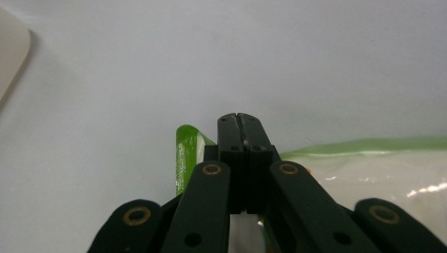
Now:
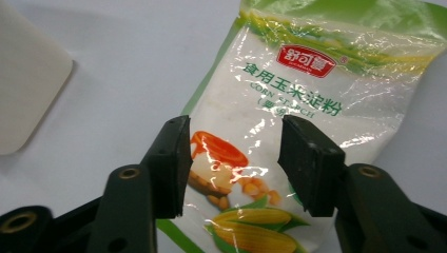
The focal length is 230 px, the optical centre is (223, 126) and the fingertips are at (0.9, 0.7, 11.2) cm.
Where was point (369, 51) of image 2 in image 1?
out of view
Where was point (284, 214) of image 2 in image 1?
out of view
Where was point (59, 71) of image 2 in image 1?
[11, 44]
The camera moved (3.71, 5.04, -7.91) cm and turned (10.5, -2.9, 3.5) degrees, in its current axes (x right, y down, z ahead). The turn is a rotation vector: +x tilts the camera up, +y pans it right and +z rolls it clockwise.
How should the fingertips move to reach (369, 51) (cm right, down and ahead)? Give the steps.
Match in image 1: out of view, so can't triangulate
Depth ≈ 16.5 cm
Right of the camera ≈ 10.6 cm
Down from the camera ≈ -5.5 cm
From the fingertips = (right, down, depth) - fingertips = (10.6, -5.5, 16.5) - (0.9, 0.7, 11.2) = (9.7, -6.2, 5.3) cm
If I closed now, would that point be between the fingertips? no
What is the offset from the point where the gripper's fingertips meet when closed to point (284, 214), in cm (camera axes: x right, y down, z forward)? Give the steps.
Match in image 1: out of view, so can't triangulate
Depth ≈ 13.0 cm
Right of the camera = (x - centre x) × depth / focal length = (284 - 223) × 13.0 / 230 = 3.4 cm
Down from the camera = (y - centre y) × depth / focal length = (214 - 126) × 13.0 / 230 = 5.0 cm
From the fingertips = (right, down, depth) - fingertips = (3.4, 5.0, 13.0) - (0.9, 0.7, 11.2) = (2.5, 4.3, 1.8) cm
If I closed now, would that point be between the fingertips? no
